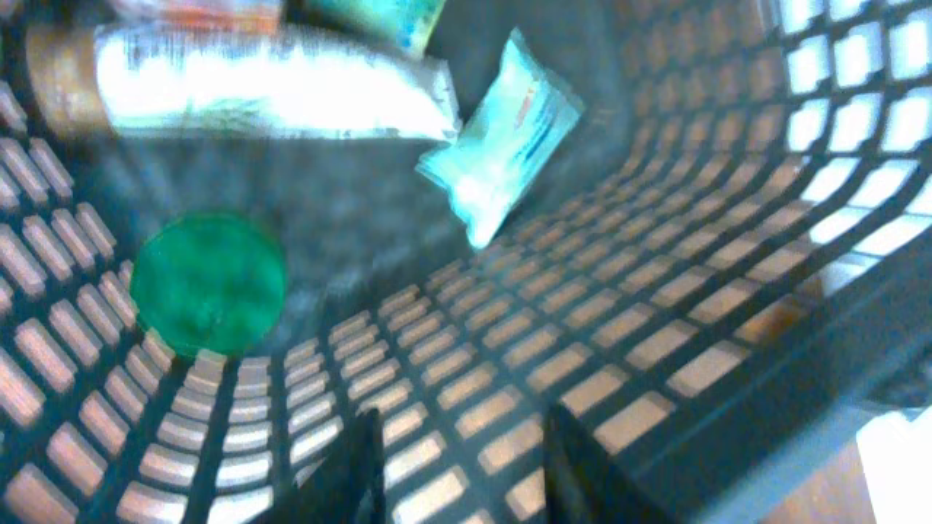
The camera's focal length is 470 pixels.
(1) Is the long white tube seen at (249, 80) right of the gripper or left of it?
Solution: Left
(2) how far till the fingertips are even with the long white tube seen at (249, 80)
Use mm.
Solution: 186 millimeters
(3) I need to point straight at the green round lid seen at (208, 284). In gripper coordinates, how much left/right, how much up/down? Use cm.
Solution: Left 13.0 centimeters, then down 4.2 centimeters
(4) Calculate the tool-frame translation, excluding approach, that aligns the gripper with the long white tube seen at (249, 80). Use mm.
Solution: Left 111 millimeters, then up 50 millimeters
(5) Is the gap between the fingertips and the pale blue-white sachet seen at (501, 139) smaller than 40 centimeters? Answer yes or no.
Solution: Yes
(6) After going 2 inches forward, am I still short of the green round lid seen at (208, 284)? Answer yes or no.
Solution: Yes
